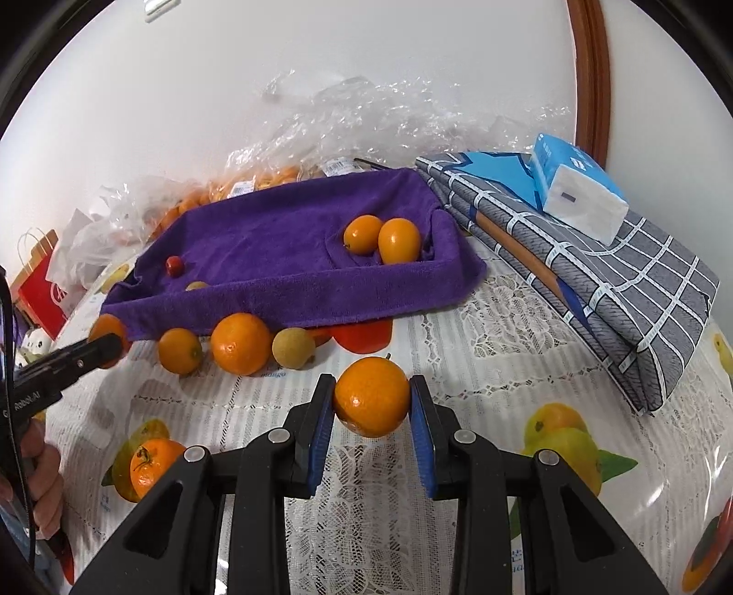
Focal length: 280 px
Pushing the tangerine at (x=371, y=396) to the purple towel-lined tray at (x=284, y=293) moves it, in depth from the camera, farther
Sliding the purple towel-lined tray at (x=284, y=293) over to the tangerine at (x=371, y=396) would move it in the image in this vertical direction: down.
